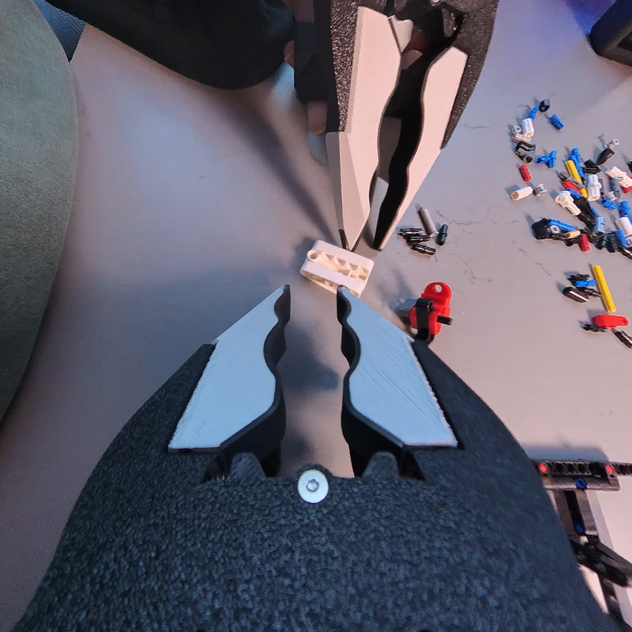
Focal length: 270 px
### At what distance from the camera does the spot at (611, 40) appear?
Approximately 30 cm.

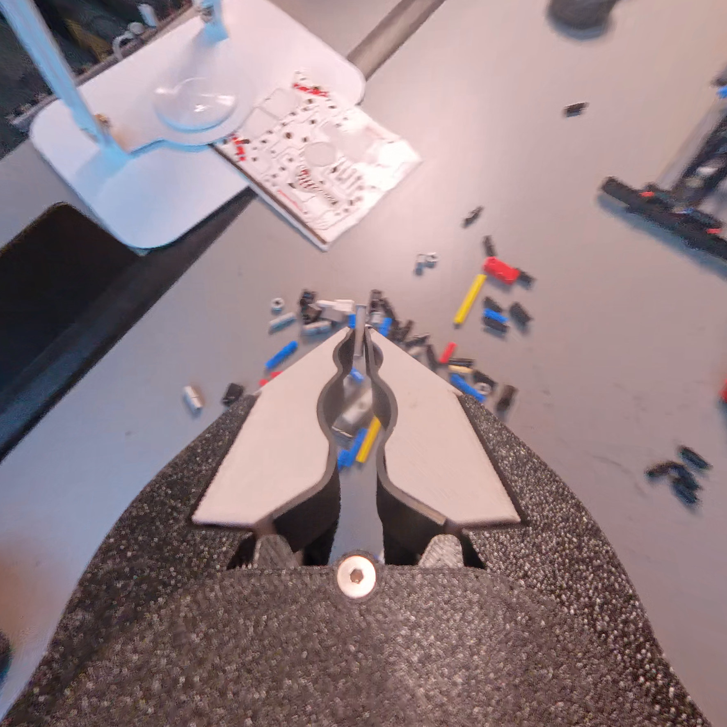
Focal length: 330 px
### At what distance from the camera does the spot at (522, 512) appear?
Approximately 7 cm.

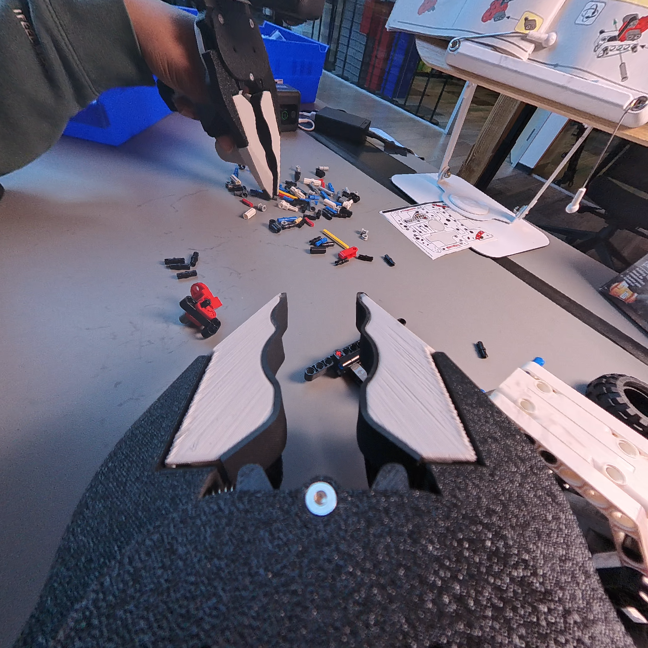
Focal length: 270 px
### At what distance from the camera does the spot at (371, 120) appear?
Approximately 321 cm.

